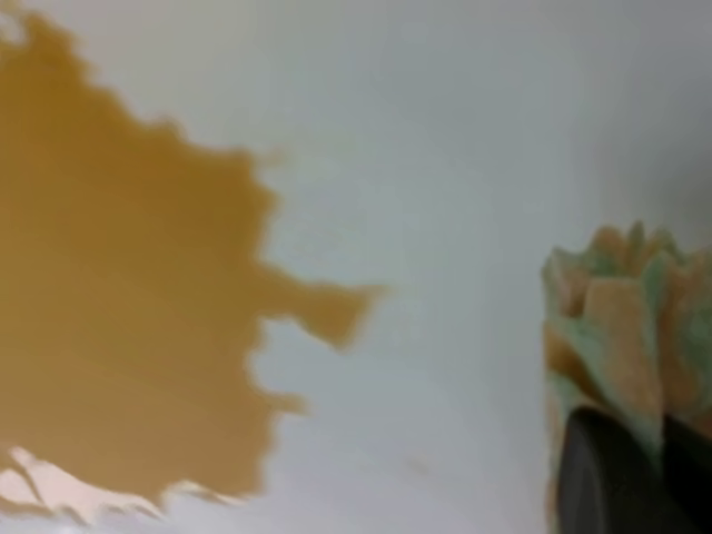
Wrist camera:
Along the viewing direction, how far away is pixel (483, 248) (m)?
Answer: Roughly 0.173 m.
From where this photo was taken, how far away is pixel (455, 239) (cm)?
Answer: Depth: 17.4 cm.
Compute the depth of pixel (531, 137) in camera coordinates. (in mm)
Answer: Around 168 mm.
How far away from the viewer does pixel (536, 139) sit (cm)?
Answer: The camera is 16.8 cm from pixel (536, 139).
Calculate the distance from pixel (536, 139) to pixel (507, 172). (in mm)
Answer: Close to 10 mm.
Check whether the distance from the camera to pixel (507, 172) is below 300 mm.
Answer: Yes.
